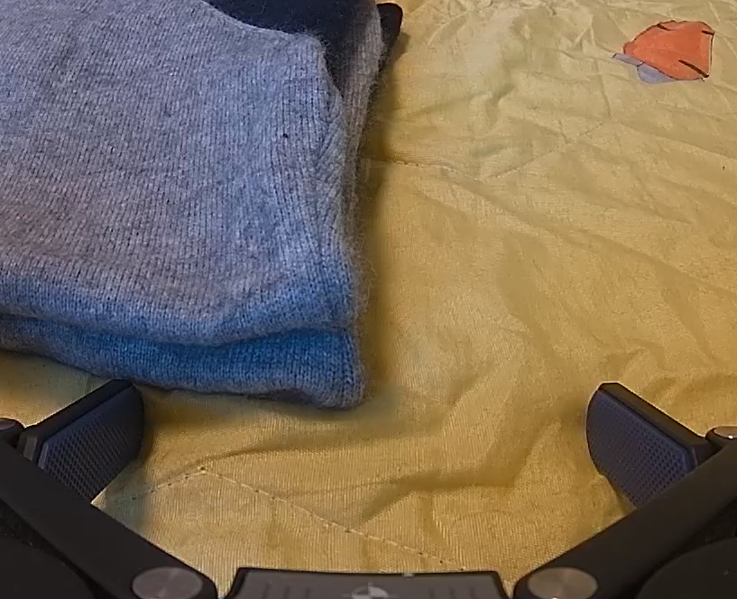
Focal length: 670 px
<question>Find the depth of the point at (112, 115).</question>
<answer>0.19 m</answer>
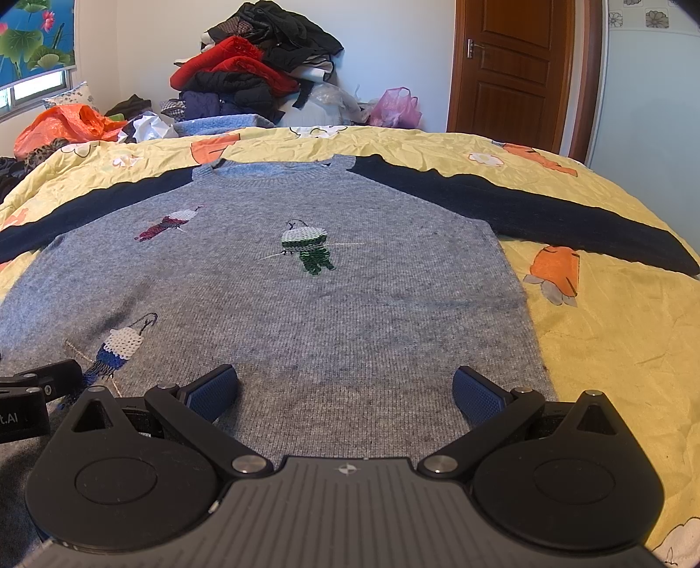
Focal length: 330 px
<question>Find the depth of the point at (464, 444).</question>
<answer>0.06 m</answer>
